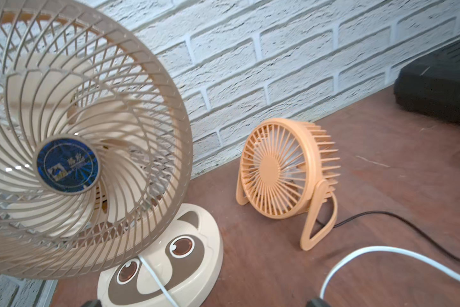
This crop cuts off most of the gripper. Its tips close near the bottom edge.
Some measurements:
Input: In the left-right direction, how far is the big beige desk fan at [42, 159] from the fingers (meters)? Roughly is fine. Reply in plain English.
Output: 0.14 m to the left to line up with the big beige desk fan at [42, 159].
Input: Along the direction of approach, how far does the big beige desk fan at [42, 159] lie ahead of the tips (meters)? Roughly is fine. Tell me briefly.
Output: Close to 0.11 m.
